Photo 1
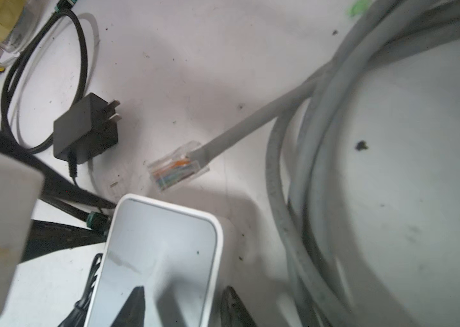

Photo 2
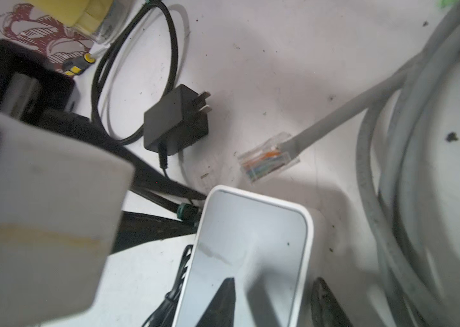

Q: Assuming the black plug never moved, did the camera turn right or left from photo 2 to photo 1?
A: right
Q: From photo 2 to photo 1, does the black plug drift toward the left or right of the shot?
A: left
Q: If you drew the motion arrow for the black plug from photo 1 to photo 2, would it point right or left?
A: right
